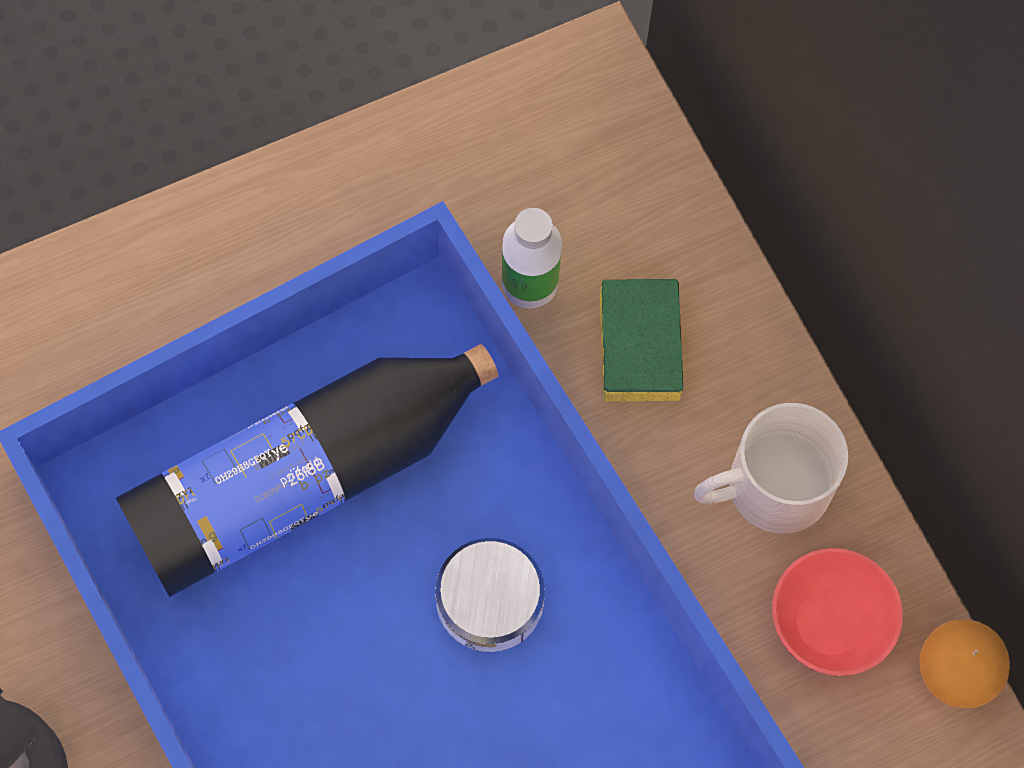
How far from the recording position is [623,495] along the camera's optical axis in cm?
156.6

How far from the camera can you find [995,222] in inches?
54.15

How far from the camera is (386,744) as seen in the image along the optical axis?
156.6cm

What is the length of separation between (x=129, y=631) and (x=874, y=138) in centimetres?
68.9

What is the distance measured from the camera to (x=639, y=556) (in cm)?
158.5

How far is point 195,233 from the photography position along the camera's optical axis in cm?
172.3

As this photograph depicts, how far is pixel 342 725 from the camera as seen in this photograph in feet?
5.154

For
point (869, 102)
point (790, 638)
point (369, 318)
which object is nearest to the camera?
point (869, 102)

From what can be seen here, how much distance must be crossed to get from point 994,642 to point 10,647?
2.501 feet

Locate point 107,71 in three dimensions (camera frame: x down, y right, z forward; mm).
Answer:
(-398, -515, 2584)

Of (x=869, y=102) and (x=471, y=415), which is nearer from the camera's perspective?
(x=869, y=102)

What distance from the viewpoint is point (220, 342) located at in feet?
5.334

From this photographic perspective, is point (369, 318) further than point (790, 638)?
Yes

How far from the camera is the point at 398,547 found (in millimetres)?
1623

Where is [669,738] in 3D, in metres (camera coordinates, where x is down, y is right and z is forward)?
(0.274, 0.122, 1.572)

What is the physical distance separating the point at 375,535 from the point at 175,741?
9.40 inches

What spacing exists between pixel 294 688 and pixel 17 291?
1.365 feet

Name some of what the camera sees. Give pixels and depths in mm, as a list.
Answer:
- can [490,594]: 1574 mm
- sponge [641,340]: 1663 mm
